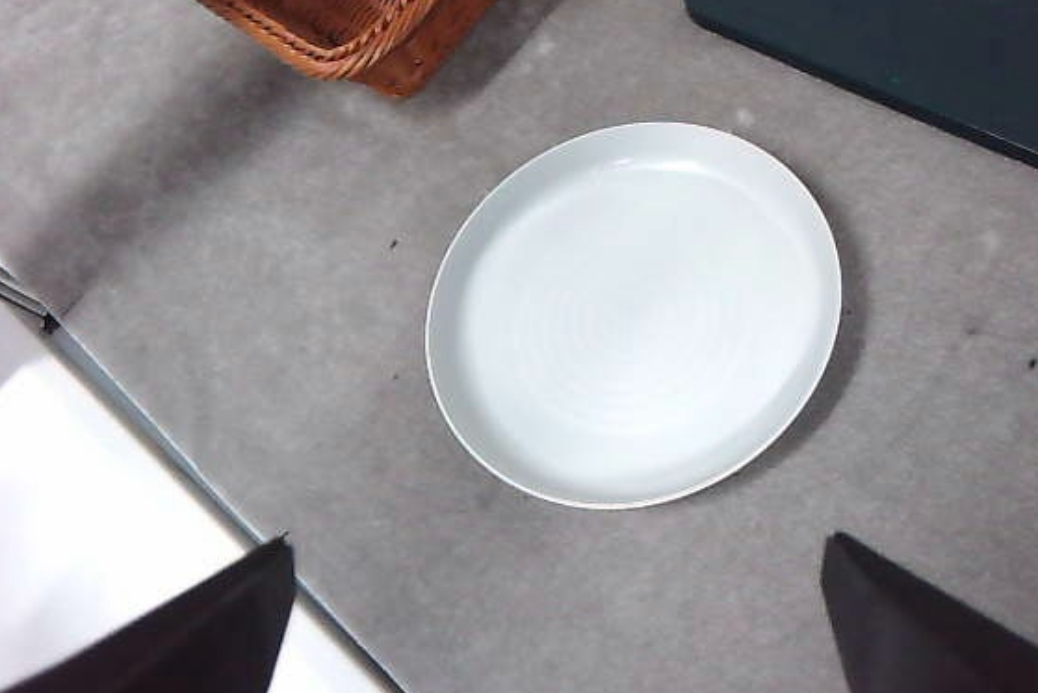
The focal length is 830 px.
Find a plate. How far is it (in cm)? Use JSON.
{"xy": [637, 298], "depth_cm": 38.1}
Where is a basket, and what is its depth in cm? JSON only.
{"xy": [368, 0], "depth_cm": 51.3}
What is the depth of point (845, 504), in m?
0.323
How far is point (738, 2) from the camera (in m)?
0.425
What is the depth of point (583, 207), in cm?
40.8
